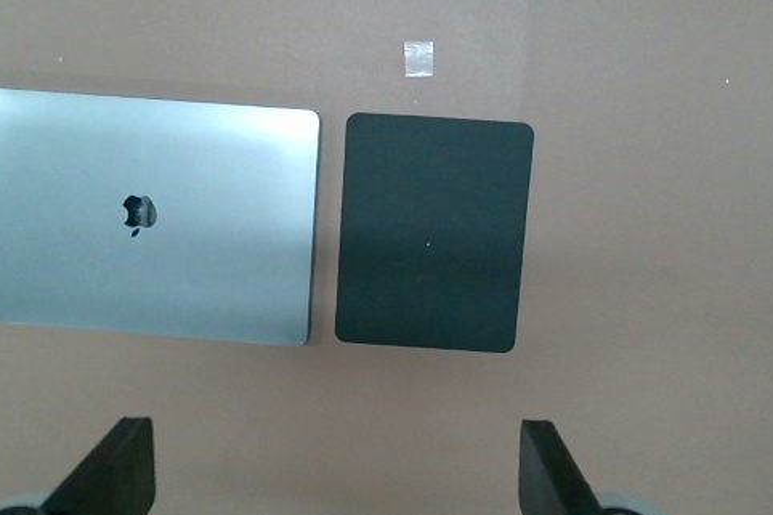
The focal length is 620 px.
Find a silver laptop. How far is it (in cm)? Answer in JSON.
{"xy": [135, 215], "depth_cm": 54.9}
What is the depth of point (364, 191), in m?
0.549
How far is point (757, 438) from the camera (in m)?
0.566
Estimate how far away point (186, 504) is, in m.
0.590
